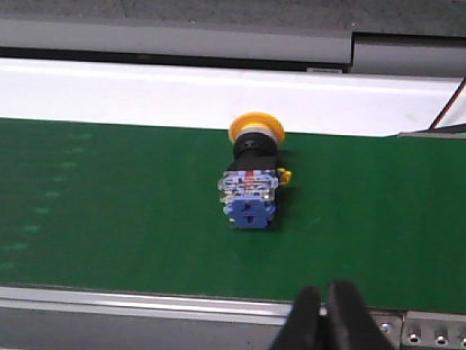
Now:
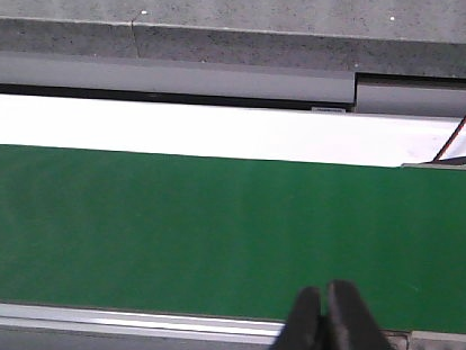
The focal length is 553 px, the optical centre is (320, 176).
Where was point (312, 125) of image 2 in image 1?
[308, 89]
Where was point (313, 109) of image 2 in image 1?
[308, 70]
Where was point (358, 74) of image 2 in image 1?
[355, 33]
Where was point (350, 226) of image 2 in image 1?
[346, 201]
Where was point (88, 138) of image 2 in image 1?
[77, 104]
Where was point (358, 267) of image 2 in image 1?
[354, 245]
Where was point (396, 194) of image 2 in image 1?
[393, 166]
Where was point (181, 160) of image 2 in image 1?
[172, 131]
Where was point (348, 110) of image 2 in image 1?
[345, 71]
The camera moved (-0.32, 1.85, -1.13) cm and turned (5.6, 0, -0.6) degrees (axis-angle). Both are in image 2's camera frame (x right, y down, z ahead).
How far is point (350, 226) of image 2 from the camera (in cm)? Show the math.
Match in image 1: (346, 201)
Lens distortion: small
Without the rotation = (346, 201) rotated by (-5.6, 0, 0.6) degrees = (346, 256)
Disparity in y = 256 − 226 = 30 px
Pixels from centre = 256 − 176 = 80 px
Depth = (focal length × move down − pixels from centre × move ahead) ÷ disparity = (553 × 1.85 − 80 × (-1.13)) ÷ 30 = (1023.05 − (-90.4)) ÷ 30 = 1113.45 ÷ 30 = 37.1 cm
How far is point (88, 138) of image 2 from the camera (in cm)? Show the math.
Match in image 1: (77, 104)
Lens distortion: small
Without the rotation = (77, 104) rotated by (-5.6, 0, 0.6) degrees = (79, 156)
Disparity in y = 156 − 138 = 18 px
Pixels from centre = 156 − 176 = -20 px
Depth = (focal length × move down − pixels from centre × move ahead) ÷ disparity = (553 × 1.85 − (-20) × (-1.13)) ÷ 18 = (1023.05 − 22.6) ÷ 18 = 1000.45 ÷ 18 = 55.6 cm
